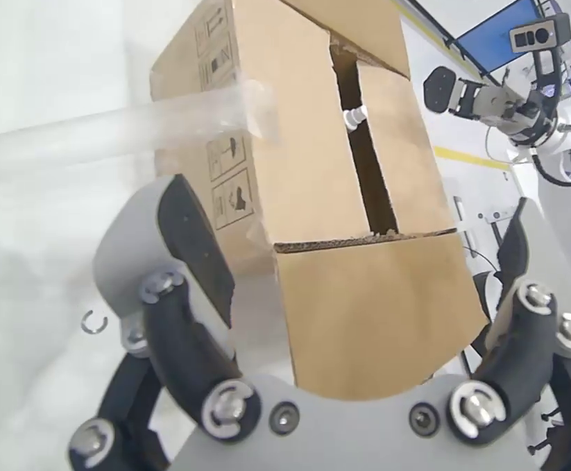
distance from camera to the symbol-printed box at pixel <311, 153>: 0.254 metres
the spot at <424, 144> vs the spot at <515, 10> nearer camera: the spot at <424, 144>
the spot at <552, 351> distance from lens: 0.066 metres
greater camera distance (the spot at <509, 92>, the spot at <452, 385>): the spot at <509, 92>
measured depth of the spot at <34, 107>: 0.303 metres
